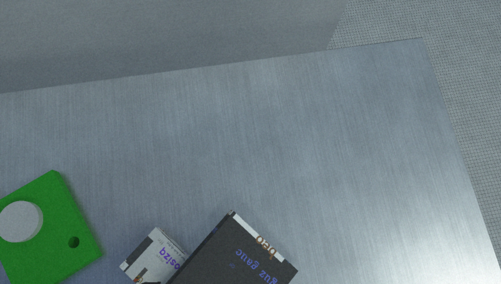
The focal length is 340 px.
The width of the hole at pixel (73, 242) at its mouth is 12 mm.
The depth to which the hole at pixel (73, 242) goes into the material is 12 mm.
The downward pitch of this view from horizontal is 74 degrees.
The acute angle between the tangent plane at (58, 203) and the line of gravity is 90 degrees.
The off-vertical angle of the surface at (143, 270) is 90 degrees.
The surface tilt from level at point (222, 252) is 16 degrees.
